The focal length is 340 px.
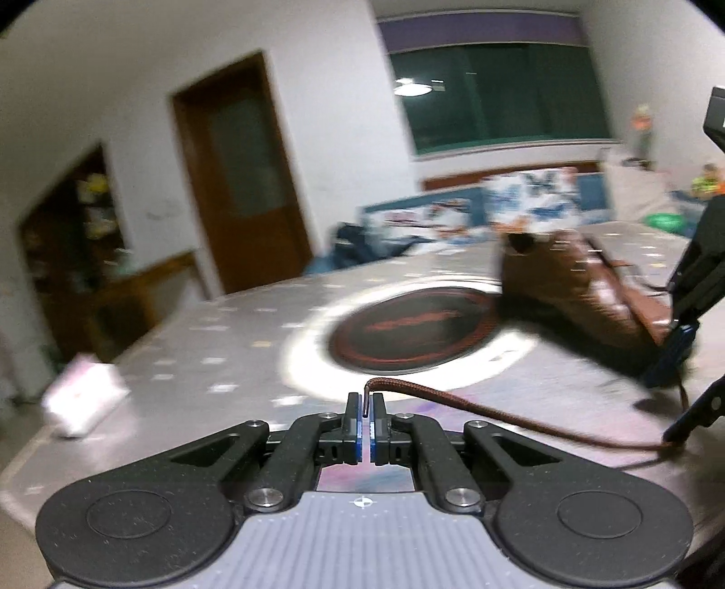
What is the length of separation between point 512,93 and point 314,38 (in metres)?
1.71

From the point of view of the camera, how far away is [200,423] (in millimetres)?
301

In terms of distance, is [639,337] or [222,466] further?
[639,337]

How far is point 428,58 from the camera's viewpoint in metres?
2.19

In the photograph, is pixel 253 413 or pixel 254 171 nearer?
pixel 253 413

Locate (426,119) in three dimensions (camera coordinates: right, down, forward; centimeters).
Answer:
(52.2, -165.7, 242.0)

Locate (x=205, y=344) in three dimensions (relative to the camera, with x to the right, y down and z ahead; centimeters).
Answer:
(-26.4, 4.3, 51.7)

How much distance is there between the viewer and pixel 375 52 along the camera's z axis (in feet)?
5.59

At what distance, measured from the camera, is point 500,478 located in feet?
0.20

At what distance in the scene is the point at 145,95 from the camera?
1.85 meters

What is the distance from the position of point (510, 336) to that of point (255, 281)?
2.57 meters

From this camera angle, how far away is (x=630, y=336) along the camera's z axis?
0.20 metres

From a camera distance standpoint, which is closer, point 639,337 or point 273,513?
point 273,513

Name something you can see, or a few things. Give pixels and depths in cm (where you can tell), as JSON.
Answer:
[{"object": "brown lace", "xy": [476, 405]}, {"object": "brown leather shoe", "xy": [584, 295], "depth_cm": 23.8}, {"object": "grey star-patterned table", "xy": [217, 344], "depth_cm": 50.8}, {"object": "tabletop", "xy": [242, 347], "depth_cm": 46.3}]

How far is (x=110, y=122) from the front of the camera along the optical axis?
76.16 inches

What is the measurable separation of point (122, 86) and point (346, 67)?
199.4 centimetres

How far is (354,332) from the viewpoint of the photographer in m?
0.43

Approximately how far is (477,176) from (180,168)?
7.421 ft
